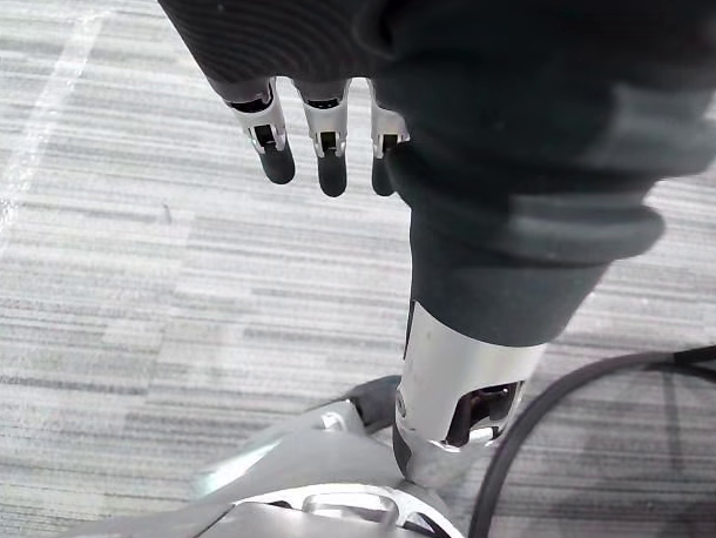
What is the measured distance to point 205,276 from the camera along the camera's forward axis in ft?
1.87

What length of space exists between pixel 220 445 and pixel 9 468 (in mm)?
257

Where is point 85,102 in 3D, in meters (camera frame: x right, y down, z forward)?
(-0.500, -0.304, 0.675)

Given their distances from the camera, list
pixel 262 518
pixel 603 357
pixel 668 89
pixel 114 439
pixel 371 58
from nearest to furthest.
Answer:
pixel 668 89, pixel 371 58, pixel 262 518, pixel 114 439, pixel 603 357

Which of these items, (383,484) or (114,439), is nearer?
(383,484)

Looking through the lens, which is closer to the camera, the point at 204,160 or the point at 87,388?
the point at 87,388

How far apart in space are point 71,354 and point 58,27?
67.9cm

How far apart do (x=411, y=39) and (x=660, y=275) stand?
32.44 inches

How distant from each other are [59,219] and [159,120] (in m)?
0.24

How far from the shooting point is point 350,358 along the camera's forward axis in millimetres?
541

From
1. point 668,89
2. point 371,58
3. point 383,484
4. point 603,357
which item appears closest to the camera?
point 668,89

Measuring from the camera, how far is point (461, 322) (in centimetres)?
7.3

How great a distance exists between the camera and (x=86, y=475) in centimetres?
45.3

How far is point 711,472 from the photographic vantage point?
1.693ft

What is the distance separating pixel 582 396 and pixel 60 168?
0.94 metres

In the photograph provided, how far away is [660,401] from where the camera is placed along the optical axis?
1.817 ft

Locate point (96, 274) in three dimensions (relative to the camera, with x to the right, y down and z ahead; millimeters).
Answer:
(-399, 9, 557)

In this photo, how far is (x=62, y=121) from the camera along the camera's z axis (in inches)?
25.79

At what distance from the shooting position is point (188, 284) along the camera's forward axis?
56.3cm

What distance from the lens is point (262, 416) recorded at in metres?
0.50

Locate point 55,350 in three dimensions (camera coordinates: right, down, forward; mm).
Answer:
(-425, 115, 508)

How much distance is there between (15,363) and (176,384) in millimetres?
218

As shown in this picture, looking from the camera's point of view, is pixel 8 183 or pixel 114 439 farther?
pixel 8 183
